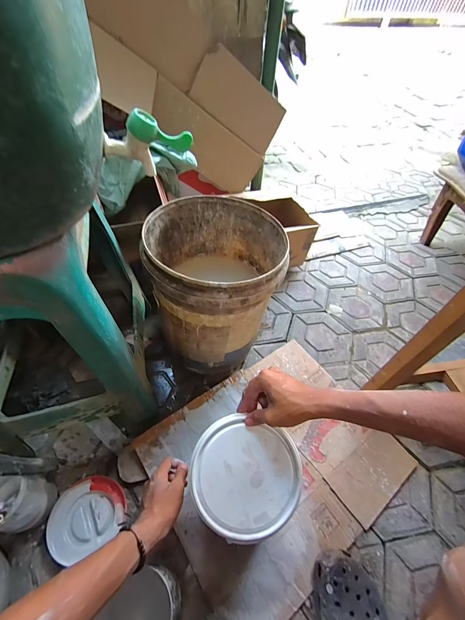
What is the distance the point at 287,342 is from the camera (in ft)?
2.86

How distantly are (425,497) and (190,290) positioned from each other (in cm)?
70.8

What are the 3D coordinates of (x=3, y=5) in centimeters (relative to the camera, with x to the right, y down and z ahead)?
(-15.4, -20.5, 18.7)

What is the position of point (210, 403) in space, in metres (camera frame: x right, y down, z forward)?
(-0.055, 0.237, 0.702)

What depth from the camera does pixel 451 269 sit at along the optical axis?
1148 millimetres

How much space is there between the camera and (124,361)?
0.52 meters

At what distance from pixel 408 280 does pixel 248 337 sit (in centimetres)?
80.1

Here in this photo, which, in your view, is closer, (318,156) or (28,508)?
(28,508)

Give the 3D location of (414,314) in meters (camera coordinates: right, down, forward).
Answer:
(0.648, 0.015, 0.992)

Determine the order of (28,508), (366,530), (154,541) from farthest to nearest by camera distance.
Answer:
1. (366,530)
2. (28,508)
3. (154,541)

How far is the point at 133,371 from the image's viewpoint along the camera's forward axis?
56.0 cm

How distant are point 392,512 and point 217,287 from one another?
2.060 feet

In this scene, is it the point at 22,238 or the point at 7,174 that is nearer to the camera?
the point at 7,174

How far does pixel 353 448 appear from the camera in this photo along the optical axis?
681 millimetres

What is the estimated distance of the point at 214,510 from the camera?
1.396 feet

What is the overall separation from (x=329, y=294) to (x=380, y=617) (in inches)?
31.88

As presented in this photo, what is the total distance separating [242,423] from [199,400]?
263 millimetres

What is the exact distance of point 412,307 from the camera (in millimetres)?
1006

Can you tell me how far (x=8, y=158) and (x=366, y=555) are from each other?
0.84 m

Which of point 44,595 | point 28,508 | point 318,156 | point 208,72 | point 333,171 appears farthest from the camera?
point 318,156

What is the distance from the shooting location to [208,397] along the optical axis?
706 millimetres

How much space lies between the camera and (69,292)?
14.89 inches
